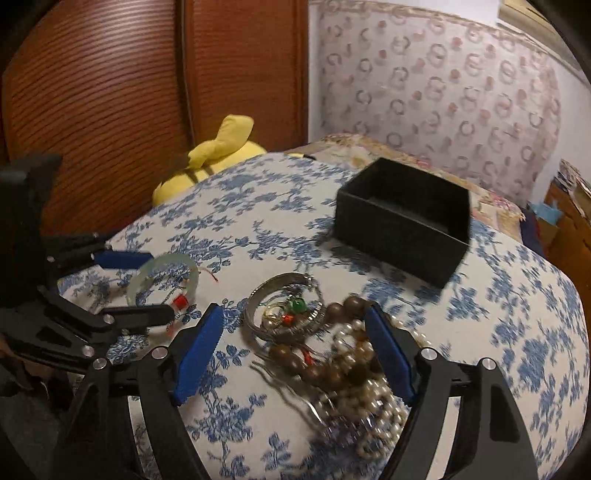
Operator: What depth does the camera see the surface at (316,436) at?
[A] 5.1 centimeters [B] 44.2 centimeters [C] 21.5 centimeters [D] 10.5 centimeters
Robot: D
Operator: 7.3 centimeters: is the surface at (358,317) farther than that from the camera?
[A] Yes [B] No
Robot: A
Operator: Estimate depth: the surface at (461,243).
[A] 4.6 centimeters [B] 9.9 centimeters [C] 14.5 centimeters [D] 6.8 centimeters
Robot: C
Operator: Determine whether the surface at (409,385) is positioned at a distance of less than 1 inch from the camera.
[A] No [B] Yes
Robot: A
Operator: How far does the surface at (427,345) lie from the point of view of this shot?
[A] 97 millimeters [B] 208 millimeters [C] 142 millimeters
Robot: C
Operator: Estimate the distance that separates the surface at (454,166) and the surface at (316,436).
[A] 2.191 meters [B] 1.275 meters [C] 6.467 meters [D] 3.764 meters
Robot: A
